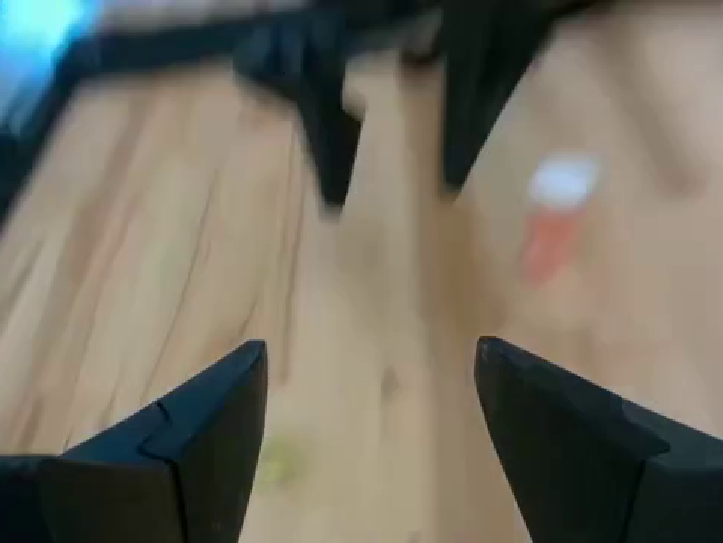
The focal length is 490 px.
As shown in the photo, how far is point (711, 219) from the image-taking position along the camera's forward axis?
0.939ft

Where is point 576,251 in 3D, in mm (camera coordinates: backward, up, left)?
(-285, 12, -121)

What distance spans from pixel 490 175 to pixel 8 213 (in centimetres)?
37.1

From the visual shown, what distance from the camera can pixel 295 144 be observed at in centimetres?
37.6

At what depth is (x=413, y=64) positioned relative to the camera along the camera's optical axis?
416mm

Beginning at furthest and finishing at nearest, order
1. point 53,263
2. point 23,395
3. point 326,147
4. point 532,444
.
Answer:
point 53,263, point 23,395, point 326,147, point 532,444

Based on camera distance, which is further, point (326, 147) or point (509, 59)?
point (326, 147)

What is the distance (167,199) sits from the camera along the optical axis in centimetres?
35.7

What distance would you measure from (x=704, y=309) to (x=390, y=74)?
0.28 meters

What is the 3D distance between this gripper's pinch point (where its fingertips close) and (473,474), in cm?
14.0

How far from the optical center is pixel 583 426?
2.73 inches

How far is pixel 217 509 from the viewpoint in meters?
0.07

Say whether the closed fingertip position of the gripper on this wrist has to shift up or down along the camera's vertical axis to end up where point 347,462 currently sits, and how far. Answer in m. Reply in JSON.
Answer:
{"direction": "down", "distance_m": 0.070}

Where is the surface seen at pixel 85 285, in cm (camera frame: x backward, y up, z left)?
(-31.7, -1.0, 18.8)

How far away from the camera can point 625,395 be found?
0.768 feet

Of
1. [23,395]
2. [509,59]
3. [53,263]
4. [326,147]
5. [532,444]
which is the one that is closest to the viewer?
[532,444]

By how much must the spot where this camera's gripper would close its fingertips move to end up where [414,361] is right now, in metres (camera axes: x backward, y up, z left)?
(-0.147, -0.027, -0.025)

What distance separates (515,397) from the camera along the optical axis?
8.9 cm

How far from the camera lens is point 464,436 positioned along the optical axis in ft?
0.76

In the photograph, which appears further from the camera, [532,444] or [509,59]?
[509,59]

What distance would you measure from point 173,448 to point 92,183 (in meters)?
0.39

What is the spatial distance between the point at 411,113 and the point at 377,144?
40 millimetres

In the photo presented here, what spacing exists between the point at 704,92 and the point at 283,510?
0.38m

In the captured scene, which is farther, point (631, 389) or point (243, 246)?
point (243, 246)

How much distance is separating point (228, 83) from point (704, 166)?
1.219ft

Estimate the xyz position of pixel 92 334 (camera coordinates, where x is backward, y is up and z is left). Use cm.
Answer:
(-29.2, -3.9, 16.8)

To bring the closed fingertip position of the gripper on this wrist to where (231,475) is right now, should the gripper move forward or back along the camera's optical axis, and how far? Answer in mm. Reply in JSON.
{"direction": "back", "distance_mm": 32}
